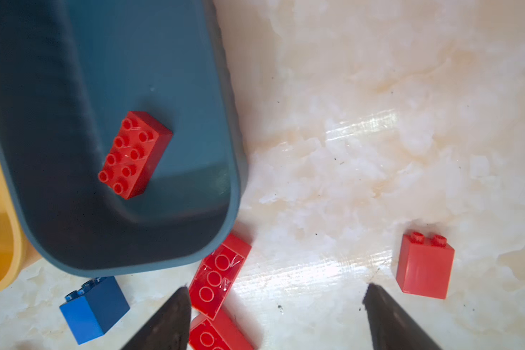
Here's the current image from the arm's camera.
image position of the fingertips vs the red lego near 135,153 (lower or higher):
lower
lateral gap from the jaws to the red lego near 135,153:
11 centimetres to the left
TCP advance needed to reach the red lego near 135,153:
12 centimetres
